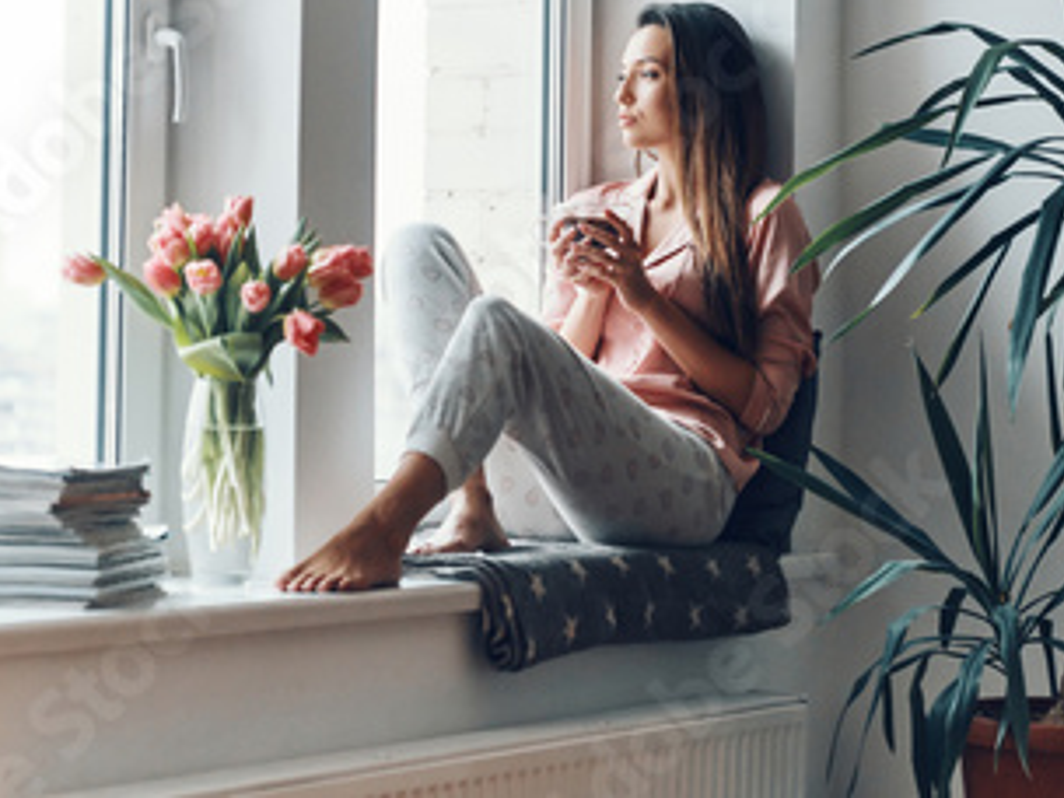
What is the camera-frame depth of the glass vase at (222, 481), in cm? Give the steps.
Edges: (222, 383), (222, 584)
Physical span across the view: about 25.8 cm
Apparent span = 584 - 383 = 201 px
Focal length: about 2230 px
Depth = focal length * physical span / apparent span = 2230 * 25.8 / 201 = 286.2 cm
